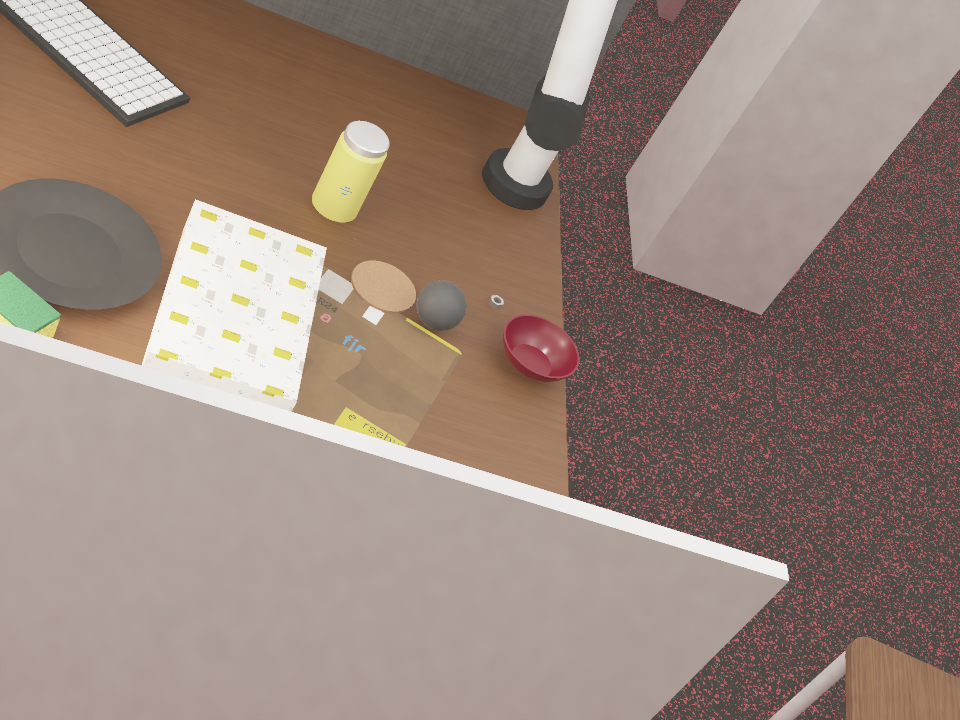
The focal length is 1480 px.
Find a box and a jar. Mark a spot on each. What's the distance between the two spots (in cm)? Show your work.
Box: at (237, 307), depth: about 189.7 cm
Jar: at (350, 171), depth: about 211.3 cm
Difference across the image: about 23.8 cm
Depth difference = 211.3 - 189.7 = 21.6 cm
Total distance = sqrt(difference across the image^2 + depth difference^2) = sqrt(23.8^2 + 21.6^2) = 32.1 cm
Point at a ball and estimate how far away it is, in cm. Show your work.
Location: (441, 305)
Opposite edges: (416, 306), (466, 306)
Apparent size = 466 - 416 = 50 px
Physical size: about 7.0 cm
Depth = focal length * physical size / apparent size = 1480 * 7.0 / 50 = 207.2 cm
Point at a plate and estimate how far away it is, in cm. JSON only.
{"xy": [76, 244], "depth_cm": 192.9}
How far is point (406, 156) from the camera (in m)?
2.367
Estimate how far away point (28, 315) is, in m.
1.767
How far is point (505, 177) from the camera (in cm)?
238.2
